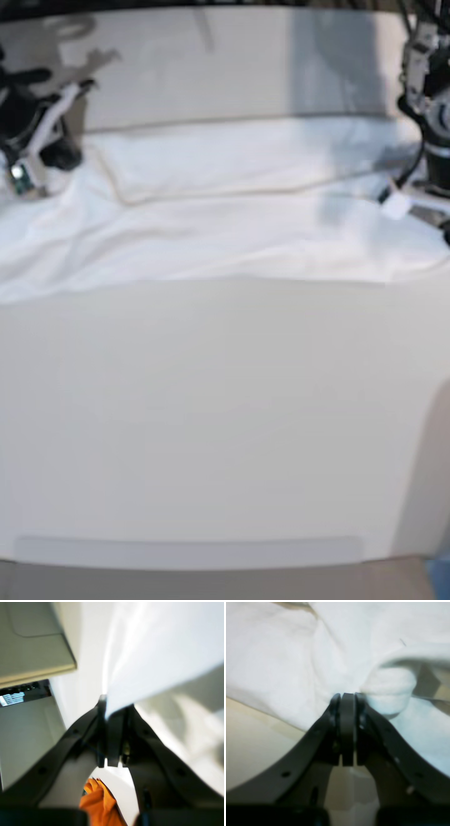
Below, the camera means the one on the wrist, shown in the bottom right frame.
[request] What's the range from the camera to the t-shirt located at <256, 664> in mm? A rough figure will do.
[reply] 154 mm
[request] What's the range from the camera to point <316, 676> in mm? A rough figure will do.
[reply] 137 mm
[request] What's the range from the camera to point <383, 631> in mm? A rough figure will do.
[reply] 124 mm
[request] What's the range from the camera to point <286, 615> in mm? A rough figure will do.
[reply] 155 mm
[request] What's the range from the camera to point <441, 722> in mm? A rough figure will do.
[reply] 120 mm
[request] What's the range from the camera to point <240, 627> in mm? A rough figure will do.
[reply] 163 mm
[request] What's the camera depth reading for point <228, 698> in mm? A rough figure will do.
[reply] 163 mm
